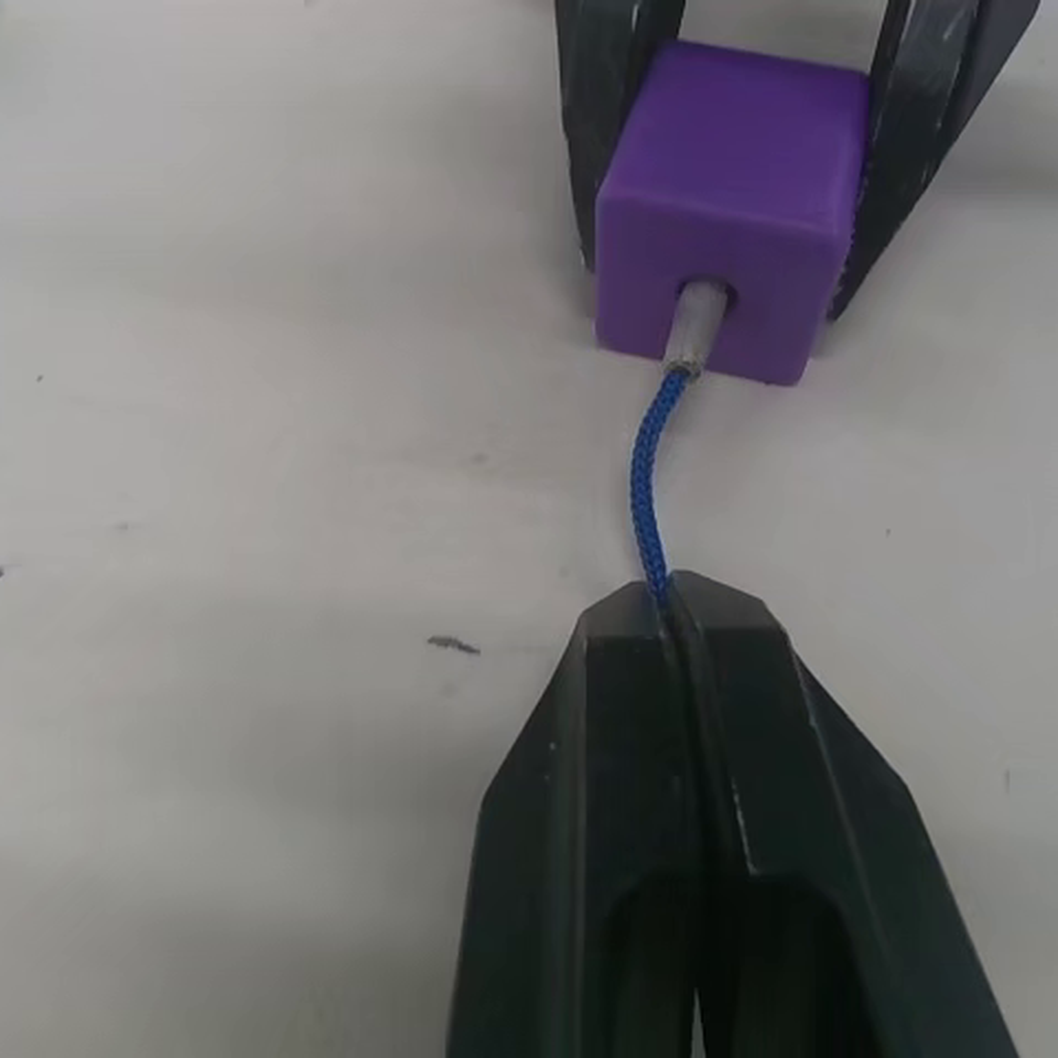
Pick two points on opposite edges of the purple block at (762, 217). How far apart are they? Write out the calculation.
Actual span ≈ 2.7 cm
Edge pixels: (602, 188), (851, 234)
Apparent span = sqrt((851 - 602)^2 + (234 - 188)^2) = 253 px
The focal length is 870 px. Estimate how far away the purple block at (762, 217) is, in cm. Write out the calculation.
Depth = focal length * actual span / apparent span = 870 * 2.7 / 253 = 9.3 cm
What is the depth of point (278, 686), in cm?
9.5
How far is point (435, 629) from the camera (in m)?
0.097
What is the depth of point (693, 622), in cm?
8.1
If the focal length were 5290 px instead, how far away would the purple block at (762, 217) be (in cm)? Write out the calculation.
Depth = focal length * actual span / apparent span = 5290 * 2.7 / 253 = 56.5 cm
